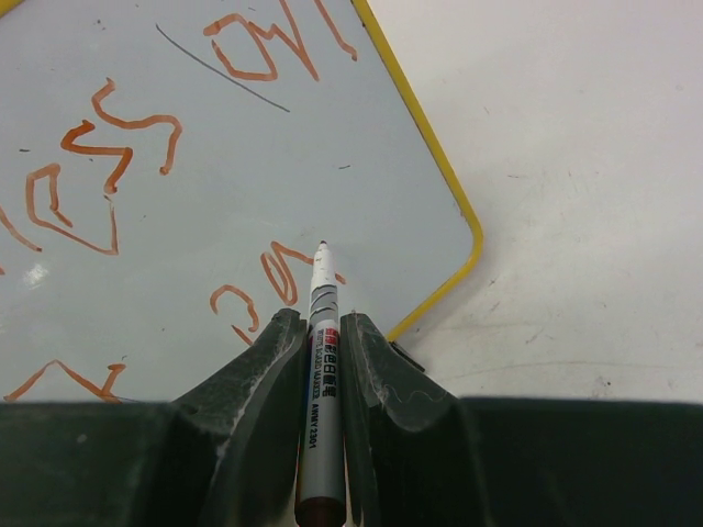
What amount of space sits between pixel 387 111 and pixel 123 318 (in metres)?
0.136

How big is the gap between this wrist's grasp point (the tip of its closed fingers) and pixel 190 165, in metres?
0.079

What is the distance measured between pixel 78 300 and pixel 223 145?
8.1 centimetres

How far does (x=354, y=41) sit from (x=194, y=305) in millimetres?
124

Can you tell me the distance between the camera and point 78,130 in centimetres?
15.6

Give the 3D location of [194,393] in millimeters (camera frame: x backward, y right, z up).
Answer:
(-81, -27, -22)

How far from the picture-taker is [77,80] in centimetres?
15.1

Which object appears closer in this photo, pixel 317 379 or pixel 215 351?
pixel 317 379

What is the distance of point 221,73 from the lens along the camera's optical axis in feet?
0.553

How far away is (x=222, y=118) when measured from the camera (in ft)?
0.569

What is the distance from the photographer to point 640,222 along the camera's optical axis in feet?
0.876

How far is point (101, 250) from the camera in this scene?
0.173 meters

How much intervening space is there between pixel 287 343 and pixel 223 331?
0.348 feet

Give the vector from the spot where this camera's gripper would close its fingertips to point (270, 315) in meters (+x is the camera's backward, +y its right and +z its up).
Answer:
(-0.064, -0.027, -0.005)

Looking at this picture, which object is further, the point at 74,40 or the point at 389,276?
the point at 389,276

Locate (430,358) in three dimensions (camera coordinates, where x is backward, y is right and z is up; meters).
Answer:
(-0.262, 0.043, -0.052)

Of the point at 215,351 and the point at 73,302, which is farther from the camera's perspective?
the point at 215,351

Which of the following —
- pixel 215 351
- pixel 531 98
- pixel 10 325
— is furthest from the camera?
pixel 531 98

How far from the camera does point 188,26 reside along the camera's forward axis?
0.159 m

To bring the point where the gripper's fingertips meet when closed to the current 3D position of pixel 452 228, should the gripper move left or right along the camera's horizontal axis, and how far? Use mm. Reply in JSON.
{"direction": "right", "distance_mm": 57}

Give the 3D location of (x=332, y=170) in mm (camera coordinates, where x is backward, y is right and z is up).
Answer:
(-197, -8, 38)

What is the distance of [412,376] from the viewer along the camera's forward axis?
3.61 inches

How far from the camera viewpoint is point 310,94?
183 mm

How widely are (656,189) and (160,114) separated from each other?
0.862 feet

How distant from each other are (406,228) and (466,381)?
9.0 cm

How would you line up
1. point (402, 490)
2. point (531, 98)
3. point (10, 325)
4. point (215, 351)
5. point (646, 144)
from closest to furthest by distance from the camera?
point (402, 490) < point (10, 325) < point (215, 351) < point (646, 144) < point (531, 98)

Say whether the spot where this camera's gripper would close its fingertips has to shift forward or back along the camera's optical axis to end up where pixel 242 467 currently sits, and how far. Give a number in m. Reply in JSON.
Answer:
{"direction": "back", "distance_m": 0.102}
